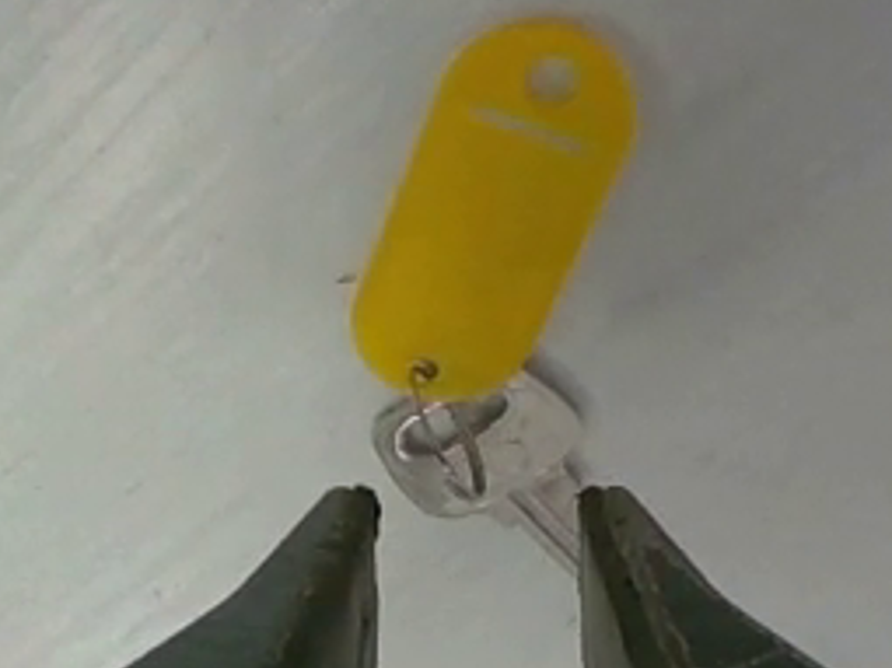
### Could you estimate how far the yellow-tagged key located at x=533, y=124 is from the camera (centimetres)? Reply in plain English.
The yellow-tagged key located at x=533, y=124 sits 14.7 cm from the camera.

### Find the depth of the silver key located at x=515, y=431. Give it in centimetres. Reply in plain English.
The estimated depth of the silver key located at x=515, y=431 from the camera is 17.5 cm.

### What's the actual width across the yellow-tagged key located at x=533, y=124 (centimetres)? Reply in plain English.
Edge to edge, the yellow-tagged key located at x=533, y=124 spans 2.1 cm.

